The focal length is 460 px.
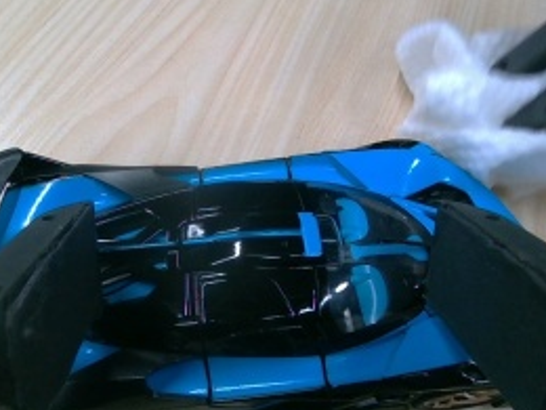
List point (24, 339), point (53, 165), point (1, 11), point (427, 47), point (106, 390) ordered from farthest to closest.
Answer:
point (1, 11)
point (427, 47)
point (53, 165)
point (106, 390)
point (24, 339)

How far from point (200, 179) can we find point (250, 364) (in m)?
0.04

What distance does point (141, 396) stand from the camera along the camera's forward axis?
8.1 centimetres

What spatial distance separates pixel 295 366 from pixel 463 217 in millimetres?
41

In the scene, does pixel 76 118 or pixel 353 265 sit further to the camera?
pixel 76 118

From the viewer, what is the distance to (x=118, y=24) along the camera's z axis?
0.664ft

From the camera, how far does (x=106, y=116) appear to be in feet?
0.56

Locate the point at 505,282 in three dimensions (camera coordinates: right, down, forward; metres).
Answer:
(0.036, 0.012, 0.075)

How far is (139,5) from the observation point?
211 millimetres

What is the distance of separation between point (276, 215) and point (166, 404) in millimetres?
43

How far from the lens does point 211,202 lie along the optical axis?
0.10 m

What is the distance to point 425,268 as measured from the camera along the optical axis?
100 millimetres

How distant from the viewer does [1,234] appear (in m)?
0.11

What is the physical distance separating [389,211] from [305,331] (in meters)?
0.04

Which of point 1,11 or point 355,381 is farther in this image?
point 1,11

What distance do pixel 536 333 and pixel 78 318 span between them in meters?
0.07

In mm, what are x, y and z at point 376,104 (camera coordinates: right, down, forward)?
(39, -38, 177)

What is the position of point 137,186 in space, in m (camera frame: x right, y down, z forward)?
(-0.032, -0.004, 0.104)

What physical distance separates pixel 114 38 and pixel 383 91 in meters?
0.12

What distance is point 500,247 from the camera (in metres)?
0.08

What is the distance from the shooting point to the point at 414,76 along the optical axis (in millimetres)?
161

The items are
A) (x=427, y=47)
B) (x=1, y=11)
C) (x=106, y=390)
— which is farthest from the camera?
(x=1, y=11)

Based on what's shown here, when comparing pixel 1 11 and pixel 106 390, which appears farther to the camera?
pixel 1 11
